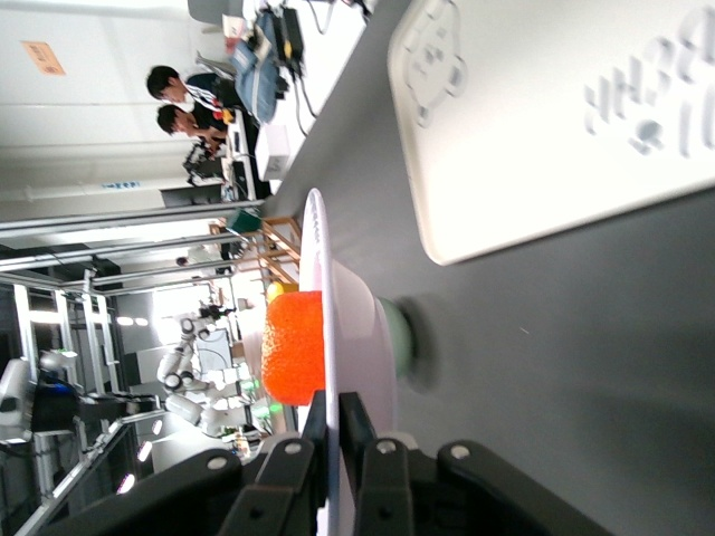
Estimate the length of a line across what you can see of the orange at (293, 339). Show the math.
Actual size: about 5.8 cm
Edges: (293, 292), (293, 405)
Size in the image = 405 - 292 = 113 px
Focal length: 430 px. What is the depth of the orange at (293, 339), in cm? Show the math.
Distance from the camera = focal length * actual size / size in the image = 430 * 5.8 / 113 = 22.1 cm
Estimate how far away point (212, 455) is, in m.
0.112
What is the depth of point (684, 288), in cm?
24.2
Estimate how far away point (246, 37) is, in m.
1.156
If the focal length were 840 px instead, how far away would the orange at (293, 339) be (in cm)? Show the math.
Distance from the camera = focal length * actual size / size in the image = 840 * 5.8 / 113 = 43.1 cm
